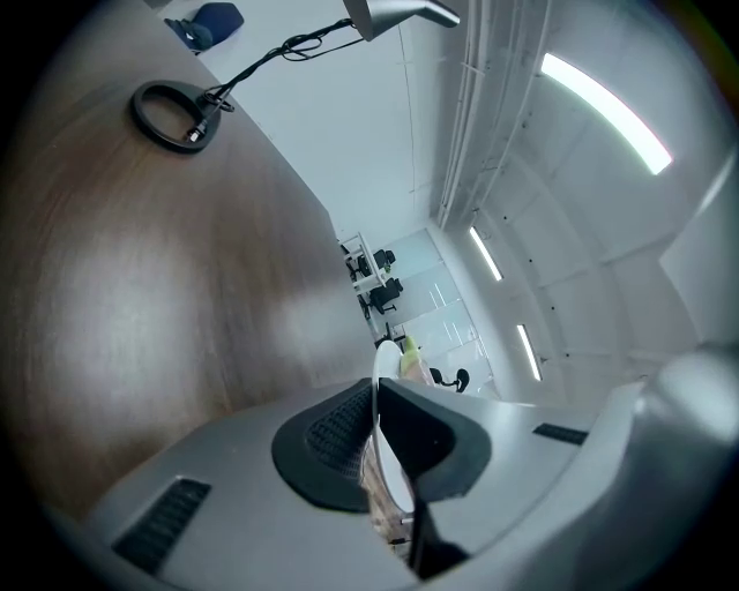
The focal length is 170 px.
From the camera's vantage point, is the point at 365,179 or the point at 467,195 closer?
the point at 365,179

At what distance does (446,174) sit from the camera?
3.12 metres

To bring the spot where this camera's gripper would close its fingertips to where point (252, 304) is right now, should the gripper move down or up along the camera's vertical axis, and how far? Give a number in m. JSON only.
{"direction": "up", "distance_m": 0.041}

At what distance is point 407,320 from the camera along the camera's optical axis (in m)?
4.25

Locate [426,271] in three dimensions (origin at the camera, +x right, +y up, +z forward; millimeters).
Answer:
(1389, 574, 4295)

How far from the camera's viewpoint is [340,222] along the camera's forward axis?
11.465 feet

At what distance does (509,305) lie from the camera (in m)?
3.76

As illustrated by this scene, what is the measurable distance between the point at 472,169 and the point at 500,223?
1.32 meters

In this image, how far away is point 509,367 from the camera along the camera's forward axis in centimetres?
356.0

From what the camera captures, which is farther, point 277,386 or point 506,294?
point 506,294

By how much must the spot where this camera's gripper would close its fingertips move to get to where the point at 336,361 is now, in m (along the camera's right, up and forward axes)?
(-0.082, -0.088, 0.239)

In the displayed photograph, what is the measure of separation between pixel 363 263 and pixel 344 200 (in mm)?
1382

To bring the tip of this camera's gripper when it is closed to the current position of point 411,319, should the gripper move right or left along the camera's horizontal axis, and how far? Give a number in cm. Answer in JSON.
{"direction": "right", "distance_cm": 97.8}

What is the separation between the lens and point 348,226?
12.161 feet

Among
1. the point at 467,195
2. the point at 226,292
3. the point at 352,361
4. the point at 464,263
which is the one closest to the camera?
the point at 226,292

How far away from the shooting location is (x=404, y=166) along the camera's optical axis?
2696 millimetres

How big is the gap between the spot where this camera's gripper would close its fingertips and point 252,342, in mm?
160

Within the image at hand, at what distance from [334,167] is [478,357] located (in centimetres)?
505.8

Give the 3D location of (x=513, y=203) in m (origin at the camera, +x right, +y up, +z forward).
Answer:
(2.777, 1.786, 2.649)

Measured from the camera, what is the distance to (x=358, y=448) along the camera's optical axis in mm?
80

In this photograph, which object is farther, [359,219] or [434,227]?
[434,227]

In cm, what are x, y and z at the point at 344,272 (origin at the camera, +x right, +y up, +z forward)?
(-11.3, 9.0, 72.2)

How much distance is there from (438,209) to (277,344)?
195.18 inches

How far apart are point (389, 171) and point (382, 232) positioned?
175.9 cm

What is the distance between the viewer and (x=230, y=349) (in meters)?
0.14

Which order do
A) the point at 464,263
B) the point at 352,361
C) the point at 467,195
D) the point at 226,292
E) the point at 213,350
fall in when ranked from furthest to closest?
the point at 464,263
the point at 467,195
the point at 352,361
the point at 226,292
the point at 213,350

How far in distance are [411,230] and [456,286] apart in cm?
201.7
